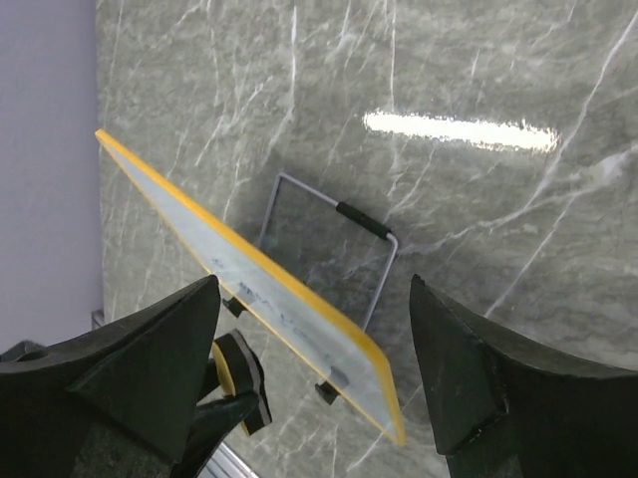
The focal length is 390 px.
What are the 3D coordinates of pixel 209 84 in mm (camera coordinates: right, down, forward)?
(-137, -178, 455)

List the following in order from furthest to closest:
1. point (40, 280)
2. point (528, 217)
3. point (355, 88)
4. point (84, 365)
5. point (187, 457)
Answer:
point (40, 280), point (355, 88), point (528, 217), point (187, 457), point (84, 365)

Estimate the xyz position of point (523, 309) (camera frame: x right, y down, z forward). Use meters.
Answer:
(0.134, 0.049, 0.264)

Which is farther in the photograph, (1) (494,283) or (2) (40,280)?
(2) (40,280)

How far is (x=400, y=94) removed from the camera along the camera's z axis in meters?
0.302

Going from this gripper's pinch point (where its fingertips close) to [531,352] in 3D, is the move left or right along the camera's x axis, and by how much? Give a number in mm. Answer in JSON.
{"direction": "right", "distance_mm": 46}

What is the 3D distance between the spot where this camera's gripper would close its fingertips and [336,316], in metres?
0.025

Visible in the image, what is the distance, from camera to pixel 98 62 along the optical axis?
2.114ft

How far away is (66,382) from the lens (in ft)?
0.206

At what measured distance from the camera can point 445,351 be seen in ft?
0.333

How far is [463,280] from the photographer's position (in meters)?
0.289

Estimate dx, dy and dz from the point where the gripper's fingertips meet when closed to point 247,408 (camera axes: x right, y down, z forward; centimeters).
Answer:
(-4.2, 8.4, 8.3)

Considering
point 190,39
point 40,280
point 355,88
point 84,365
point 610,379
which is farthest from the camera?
point 40,280

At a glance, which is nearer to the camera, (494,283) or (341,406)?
(494,283)

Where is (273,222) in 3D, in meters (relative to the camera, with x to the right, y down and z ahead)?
(-0.056, -0.015, 0.415)

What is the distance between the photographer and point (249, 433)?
246 millimetres

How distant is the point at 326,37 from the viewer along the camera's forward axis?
1.115 feet

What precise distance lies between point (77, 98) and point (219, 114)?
1.266 ft

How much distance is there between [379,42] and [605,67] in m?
0.157

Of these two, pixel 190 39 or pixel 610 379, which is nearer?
pixel 610 379

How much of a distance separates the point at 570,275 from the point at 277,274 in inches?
7.31

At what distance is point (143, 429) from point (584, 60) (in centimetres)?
27.7

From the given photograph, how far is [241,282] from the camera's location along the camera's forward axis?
303 millimetres

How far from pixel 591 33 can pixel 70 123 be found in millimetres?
750

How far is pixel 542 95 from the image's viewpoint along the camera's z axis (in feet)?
0.790

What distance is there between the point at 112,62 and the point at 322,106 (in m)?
0.452

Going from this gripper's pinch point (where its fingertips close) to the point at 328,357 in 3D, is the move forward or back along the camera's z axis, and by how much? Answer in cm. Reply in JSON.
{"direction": "forward", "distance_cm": 9.6}
